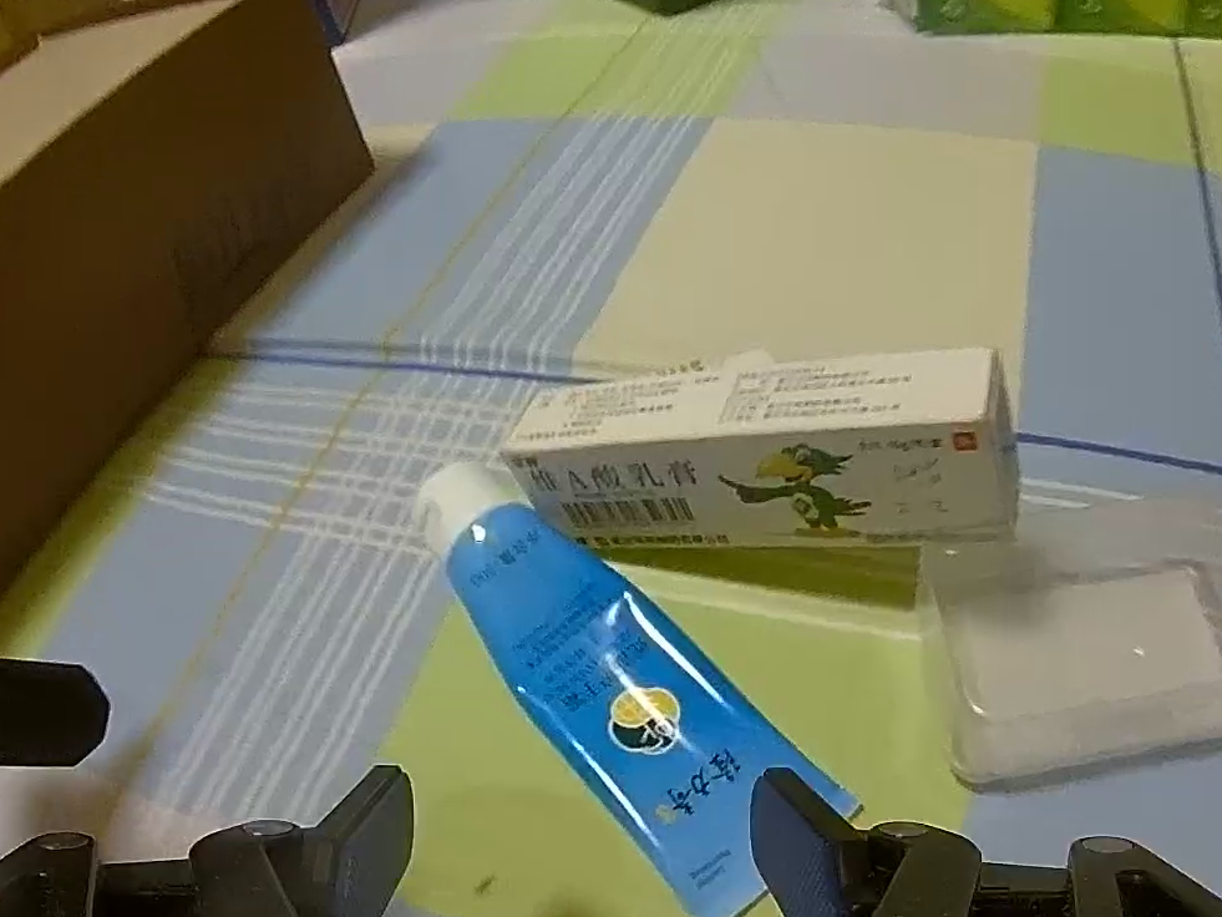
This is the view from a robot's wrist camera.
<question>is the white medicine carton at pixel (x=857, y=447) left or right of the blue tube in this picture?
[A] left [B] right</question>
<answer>[B] right</answer>
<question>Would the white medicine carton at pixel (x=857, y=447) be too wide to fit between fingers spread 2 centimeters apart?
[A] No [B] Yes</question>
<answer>[B] Yes</answer>
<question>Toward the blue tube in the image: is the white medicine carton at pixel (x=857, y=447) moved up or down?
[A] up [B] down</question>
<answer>[B] down</answer>
